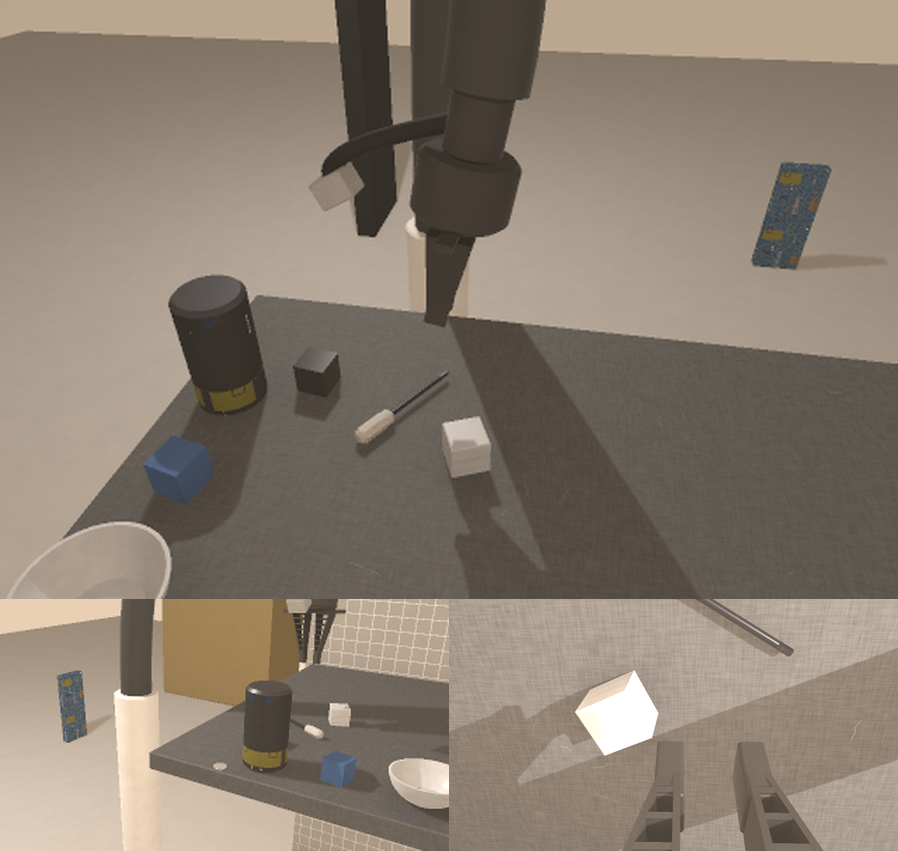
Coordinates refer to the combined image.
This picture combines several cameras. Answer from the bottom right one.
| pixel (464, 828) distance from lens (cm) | 32.0 |
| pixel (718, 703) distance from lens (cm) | 23.7 |
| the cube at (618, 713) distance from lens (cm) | 20.8 |
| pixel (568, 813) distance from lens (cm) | 29.9 |
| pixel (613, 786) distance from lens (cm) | 28.1 |
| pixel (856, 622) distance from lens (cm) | 20.4 |
